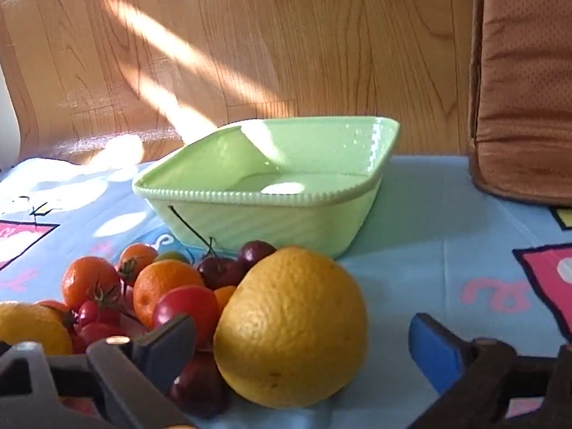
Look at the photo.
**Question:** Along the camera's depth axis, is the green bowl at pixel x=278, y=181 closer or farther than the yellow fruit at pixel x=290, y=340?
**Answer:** farther

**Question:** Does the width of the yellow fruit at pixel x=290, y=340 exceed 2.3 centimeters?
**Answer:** yes

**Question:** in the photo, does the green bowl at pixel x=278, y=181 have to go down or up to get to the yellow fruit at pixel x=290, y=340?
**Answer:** down

